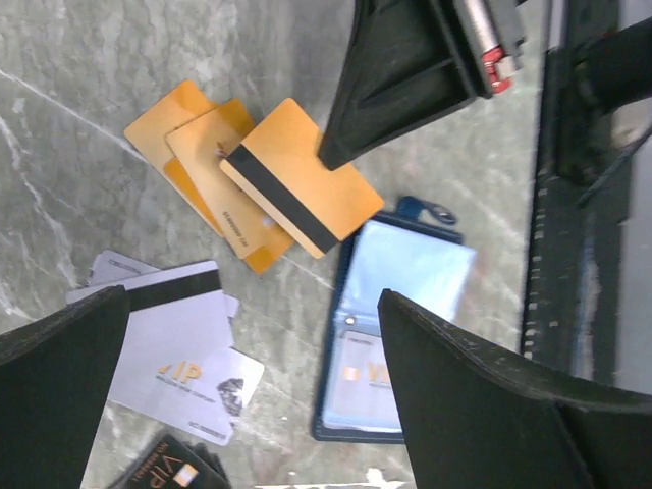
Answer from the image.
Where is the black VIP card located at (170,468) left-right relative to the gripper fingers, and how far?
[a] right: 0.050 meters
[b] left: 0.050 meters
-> b
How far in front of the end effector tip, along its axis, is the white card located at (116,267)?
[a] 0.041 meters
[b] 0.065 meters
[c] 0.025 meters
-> b
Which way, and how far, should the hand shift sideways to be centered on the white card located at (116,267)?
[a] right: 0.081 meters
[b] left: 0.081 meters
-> b
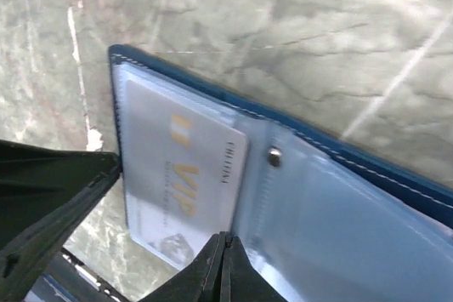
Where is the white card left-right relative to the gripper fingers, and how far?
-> Left: 0.015 meters.
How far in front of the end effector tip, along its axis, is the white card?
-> 0.020 meters.
